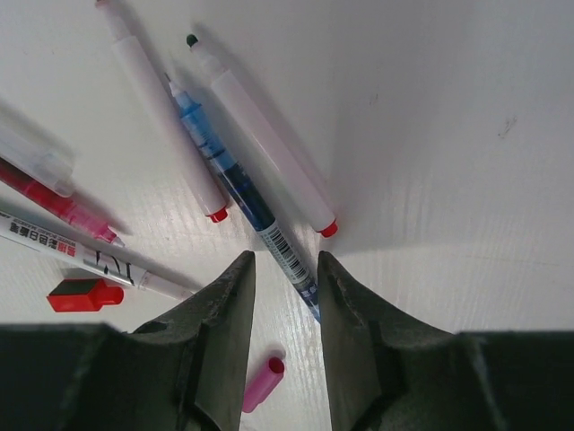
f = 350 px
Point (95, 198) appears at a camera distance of 15.0 centimetres.
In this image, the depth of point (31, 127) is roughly 13.6 centimetres.
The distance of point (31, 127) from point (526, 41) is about 17.7 centimetres.
